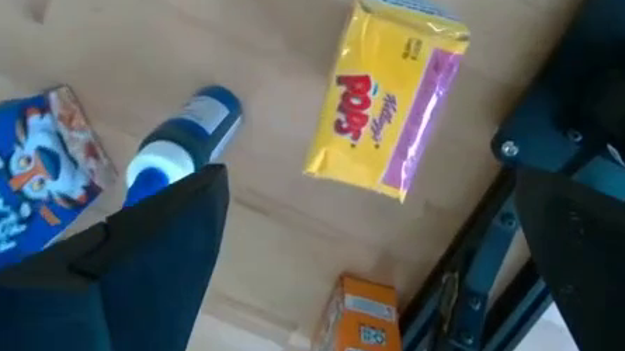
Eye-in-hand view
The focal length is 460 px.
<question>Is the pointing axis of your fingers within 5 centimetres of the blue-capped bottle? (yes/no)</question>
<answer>no</answer>
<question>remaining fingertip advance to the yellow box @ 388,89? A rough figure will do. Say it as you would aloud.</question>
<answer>five centimetres</answer>
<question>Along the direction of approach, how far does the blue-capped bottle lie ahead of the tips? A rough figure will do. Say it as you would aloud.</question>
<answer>ten centimetres</answer>
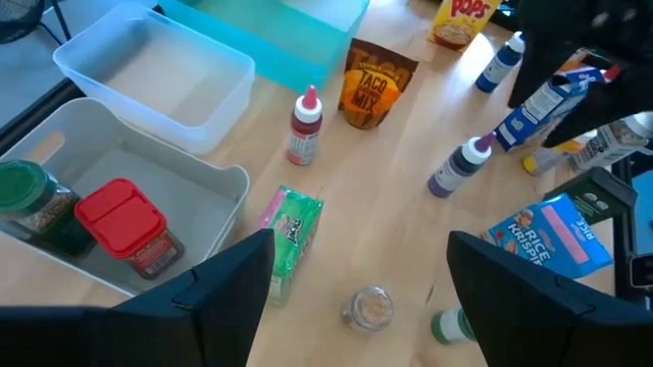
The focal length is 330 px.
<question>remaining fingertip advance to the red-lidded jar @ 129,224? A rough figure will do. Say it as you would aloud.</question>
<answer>fourteen centimetres</answer>
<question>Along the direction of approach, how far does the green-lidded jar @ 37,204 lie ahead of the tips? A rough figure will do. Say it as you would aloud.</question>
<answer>twelve centimetres</answer>
